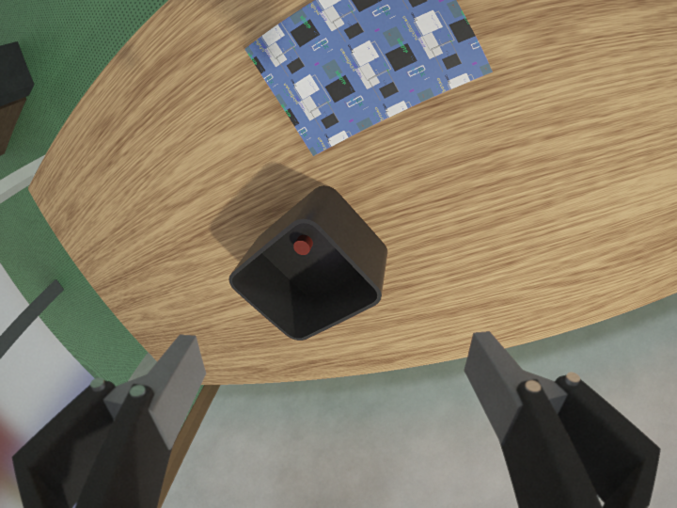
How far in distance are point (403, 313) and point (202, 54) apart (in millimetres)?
373

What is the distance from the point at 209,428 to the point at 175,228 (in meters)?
0.537

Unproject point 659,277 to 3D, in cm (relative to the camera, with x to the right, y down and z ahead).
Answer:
(42.6, 3.2, 28.3)

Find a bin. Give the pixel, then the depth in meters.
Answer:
(316, 275), 0.386 meters

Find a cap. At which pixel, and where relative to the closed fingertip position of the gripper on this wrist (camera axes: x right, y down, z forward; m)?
(303, 245), offset (-0.037, -0.045, 0.243)

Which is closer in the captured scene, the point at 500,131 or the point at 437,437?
the point at 500,131

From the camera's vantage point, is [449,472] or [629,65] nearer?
[629,65]

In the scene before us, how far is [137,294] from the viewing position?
503 millimetres

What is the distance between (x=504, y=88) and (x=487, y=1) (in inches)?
3.12

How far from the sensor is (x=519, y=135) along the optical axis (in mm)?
252

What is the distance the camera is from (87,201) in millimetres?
406

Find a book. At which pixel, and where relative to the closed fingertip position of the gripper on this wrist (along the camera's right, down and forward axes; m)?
[364, 62], offset (0.023, -0.195, 0.134)

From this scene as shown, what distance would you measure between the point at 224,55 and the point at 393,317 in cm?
35.5

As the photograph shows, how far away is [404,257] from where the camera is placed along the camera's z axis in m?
0.351

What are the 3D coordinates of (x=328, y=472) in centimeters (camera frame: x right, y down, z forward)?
(-1.7, 36.9, 46.7)

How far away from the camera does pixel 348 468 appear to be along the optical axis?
0.462 metres

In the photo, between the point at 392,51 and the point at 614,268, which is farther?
the point at 614,268

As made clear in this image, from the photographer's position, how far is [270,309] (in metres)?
0.350

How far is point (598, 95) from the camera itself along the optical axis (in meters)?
0.208

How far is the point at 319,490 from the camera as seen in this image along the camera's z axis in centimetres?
44.3
